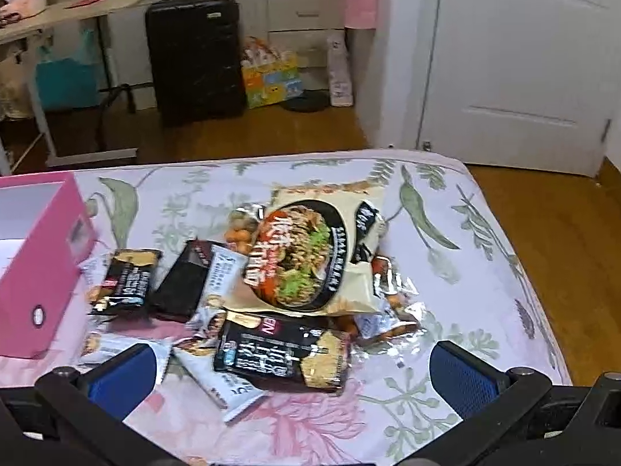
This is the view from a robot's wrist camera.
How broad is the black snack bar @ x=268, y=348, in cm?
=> Around 5.6 cm across.
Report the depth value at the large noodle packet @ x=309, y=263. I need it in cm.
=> 40.1 cm or so.
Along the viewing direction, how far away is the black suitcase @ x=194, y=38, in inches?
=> The depth is 59.0 in.
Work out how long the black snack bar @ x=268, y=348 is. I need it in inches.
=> It's about 4.6 in long.
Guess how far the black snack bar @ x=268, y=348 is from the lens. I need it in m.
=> It's roughly 0.371 m from the lens.
